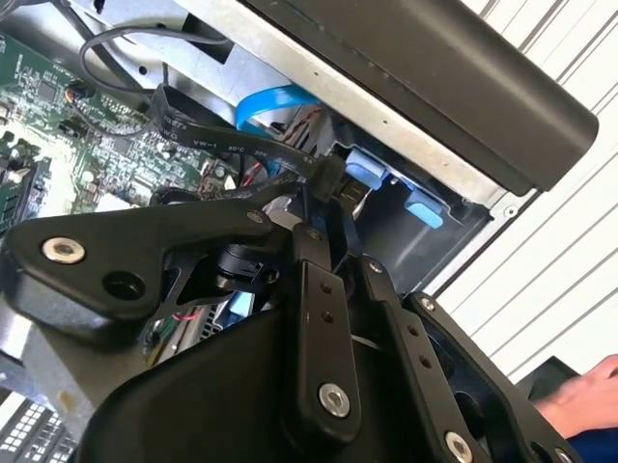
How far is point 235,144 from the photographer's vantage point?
116 mm

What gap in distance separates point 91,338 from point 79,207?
294mm

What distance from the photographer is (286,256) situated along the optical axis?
0.113 m

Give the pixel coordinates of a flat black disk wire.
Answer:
(208, 133)

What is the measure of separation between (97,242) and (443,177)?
0.114 meters

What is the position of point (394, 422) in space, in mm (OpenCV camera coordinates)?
(17, 38, 75)

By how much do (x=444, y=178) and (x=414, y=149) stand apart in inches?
0.66

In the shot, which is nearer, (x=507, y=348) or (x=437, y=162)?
(x=437, y=162)

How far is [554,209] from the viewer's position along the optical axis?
0.329 metres

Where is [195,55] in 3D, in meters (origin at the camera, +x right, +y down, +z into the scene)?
(-0.055, -0.086, 0.187)

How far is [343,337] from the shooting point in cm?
8.2

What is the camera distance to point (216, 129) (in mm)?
112

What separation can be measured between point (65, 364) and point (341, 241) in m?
0.093

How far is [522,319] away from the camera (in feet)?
1.270

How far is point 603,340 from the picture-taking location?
55.2 cm

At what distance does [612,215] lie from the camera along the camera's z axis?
1.077 feet

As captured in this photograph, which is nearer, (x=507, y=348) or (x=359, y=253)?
(x=359, y=253)

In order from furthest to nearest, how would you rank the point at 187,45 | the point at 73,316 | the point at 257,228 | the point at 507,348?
the point at 507,348 > the point at 187,45 > the point at 257,228 > the point at 73,316
